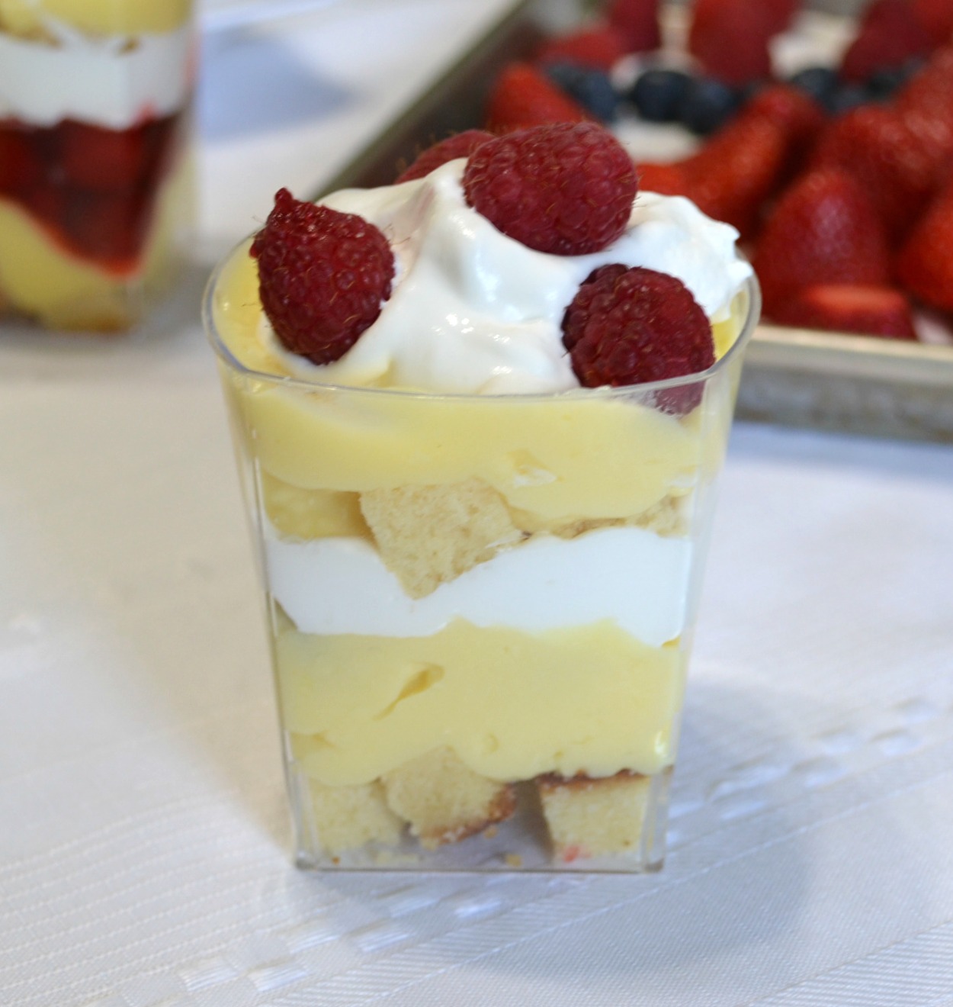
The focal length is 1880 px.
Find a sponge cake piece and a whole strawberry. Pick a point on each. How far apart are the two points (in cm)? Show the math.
Sponge cake piece: at (437, 531), depth: about 20.4 cm
Whole strawberry: at (744, 158), depth: about 37.0 cm
Offset in the image plane: about 9.1 cm
Depth offset = 37.0 - 20.4 = 16.6 cm
Distance = sqrt(offset in the image plane^2 + depth offset^2) = sqrt(9.1^2 + 16.6^2) = 18.9 cm
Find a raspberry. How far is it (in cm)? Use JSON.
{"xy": [320, 276], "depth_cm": 19.8}
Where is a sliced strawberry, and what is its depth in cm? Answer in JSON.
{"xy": [849, 310], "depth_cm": 31.6}
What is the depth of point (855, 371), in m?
0.300
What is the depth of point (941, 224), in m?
0.329
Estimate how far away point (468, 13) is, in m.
0.481
